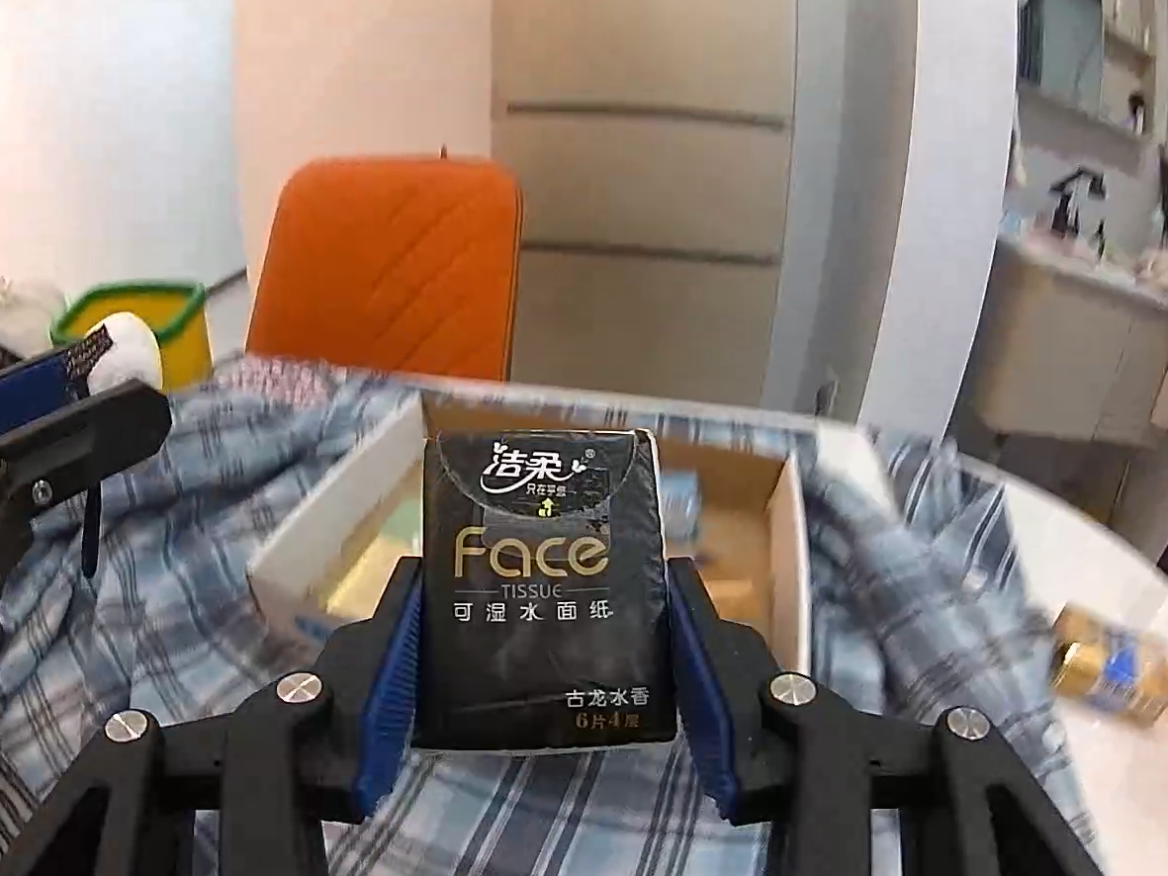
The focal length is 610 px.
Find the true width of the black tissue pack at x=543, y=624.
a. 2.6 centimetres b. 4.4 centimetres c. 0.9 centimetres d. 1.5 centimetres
b

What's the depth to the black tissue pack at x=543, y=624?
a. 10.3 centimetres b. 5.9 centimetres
a

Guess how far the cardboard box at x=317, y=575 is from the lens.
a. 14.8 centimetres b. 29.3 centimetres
b

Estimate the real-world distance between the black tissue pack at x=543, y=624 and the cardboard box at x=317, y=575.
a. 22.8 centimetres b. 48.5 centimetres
a

